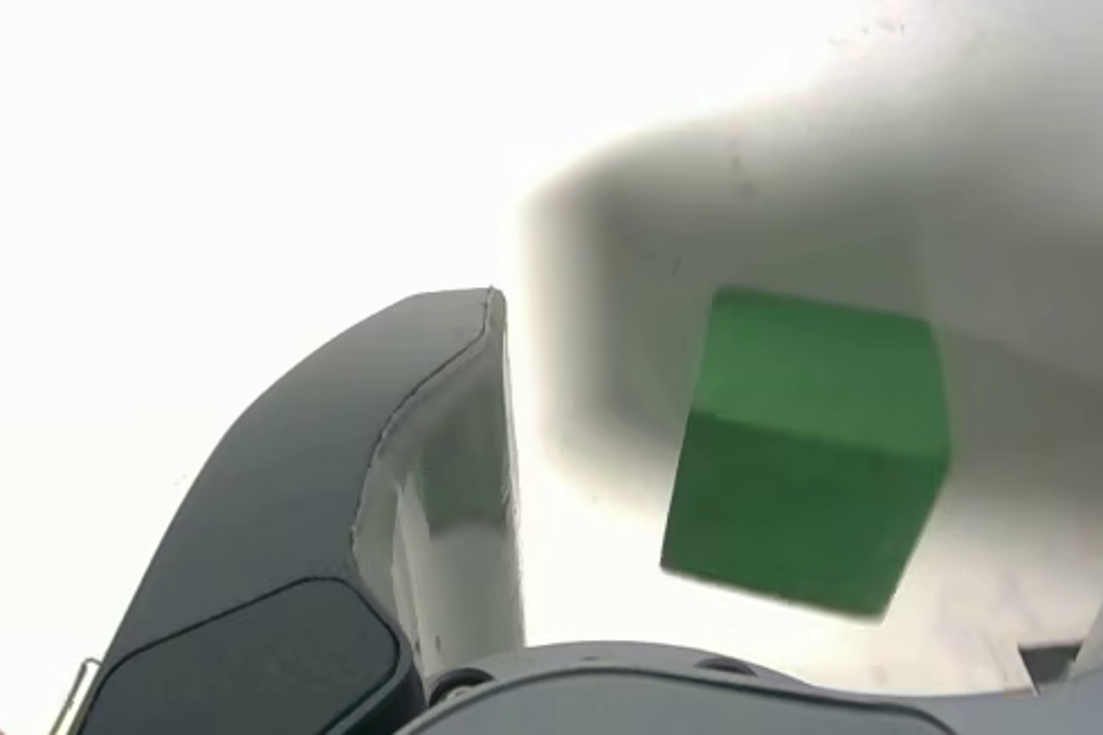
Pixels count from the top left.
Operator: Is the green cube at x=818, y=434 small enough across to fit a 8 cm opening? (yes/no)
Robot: Yes.
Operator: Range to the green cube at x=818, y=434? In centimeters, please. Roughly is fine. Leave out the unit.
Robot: 14
